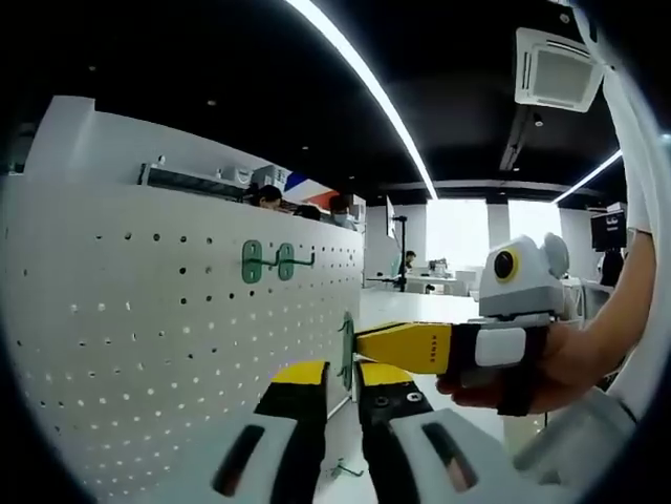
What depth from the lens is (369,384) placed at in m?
0.077

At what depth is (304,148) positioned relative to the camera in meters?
3.201

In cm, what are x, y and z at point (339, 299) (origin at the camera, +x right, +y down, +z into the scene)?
(0.0, 7.4, 37.2)

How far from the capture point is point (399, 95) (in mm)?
2077

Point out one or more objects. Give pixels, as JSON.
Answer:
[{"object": "hook", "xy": [345, 352]}, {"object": "white pegboard", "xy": [157, 347]}]

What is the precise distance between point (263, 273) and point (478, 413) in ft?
1.645

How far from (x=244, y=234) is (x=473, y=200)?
596.6cm

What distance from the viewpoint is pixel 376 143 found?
316.6 cm

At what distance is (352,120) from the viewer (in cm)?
255.2

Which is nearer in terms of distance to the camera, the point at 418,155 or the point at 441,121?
the point at 441,121

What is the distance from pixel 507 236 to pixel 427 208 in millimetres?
2321

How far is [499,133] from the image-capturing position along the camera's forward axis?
2385 millimetres

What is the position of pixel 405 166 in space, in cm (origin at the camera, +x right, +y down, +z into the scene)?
(129.4, -176.1, 396.7)

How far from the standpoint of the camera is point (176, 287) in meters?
0.144

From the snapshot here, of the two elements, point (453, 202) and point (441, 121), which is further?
point (453, 202)

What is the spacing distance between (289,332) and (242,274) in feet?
0.348

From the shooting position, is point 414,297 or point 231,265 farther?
point 414,297

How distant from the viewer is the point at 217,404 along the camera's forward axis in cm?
16.6
